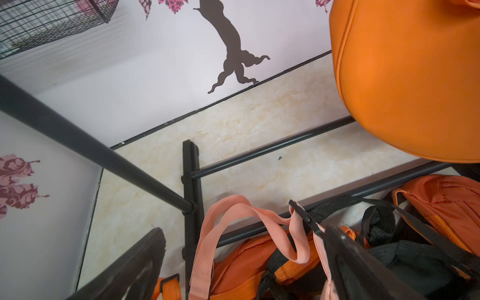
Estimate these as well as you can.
You're looking through the wrist camera. How would you move to aim straight at the orange bag located at (405, 47)?
Shift 0.198 meters to the right and 0.094 meters up.

How deep is the orange bag located at (405, 47) relative to the fingertips, in the gripper's pointing direction?
0.166 meters from the fingertips.

